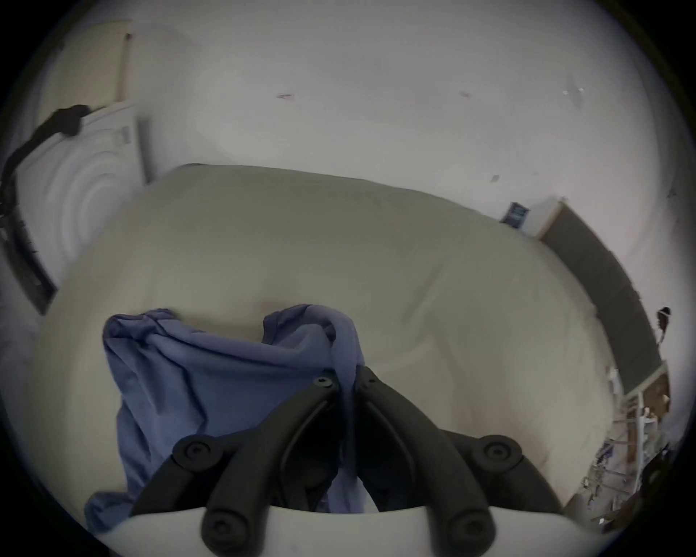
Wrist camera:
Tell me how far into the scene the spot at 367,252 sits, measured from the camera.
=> 16.0 inches.
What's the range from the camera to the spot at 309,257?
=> 14.0 inches.
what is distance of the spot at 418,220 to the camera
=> 22.9 inches.
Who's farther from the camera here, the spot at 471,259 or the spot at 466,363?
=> The spot at 471,259.
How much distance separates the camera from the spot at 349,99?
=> 20.9 inches.
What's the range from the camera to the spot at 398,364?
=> 10.2 inches.
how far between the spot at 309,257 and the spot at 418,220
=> 15.2 inches.
